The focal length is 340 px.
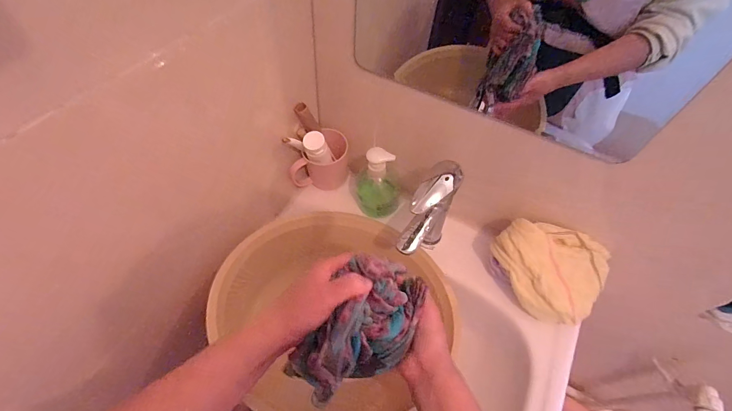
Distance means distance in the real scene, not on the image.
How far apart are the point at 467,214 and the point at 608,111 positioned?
0.45 meters

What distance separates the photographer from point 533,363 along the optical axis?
54.9cm

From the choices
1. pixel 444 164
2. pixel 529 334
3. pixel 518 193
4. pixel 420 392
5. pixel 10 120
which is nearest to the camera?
pixel 10 120

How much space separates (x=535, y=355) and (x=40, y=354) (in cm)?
65.3

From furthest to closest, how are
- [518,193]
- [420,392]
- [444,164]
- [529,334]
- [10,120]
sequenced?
[518,193] > [529,334] > [444,164] > [420,392] > [10,120]

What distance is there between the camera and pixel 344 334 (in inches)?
11.42

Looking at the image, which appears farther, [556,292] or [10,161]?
[556,292]

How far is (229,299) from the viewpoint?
1.678ft

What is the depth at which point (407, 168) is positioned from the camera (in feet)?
2.11

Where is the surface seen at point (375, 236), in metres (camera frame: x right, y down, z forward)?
(0.018, 0.061, 0.661)

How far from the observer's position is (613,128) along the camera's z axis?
852 millimetres

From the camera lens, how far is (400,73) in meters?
0.87

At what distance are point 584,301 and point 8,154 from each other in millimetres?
697

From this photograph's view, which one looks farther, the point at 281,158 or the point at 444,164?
the point at 281,158

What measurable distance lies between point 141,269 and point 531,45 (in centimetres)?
74.2

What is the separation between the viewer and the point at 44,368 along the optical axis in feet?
1.22

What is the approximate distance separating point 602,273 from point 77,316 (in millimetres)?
727

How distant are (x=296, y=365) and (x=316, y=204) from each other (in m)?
0.44

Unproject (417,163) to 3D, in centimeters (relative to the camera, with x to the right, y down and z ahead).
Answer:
(9.6, -7.9, 63.5)

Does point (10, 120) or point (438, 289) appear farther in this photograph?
point (438, 289)

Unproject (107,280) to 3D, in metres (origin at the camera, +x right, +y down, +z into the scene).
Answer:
(-0.303, 0.088, 0.400)

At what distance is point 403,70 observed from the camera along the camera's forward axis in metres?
0.87

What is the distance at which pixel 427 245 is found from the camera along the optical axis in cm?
65.3
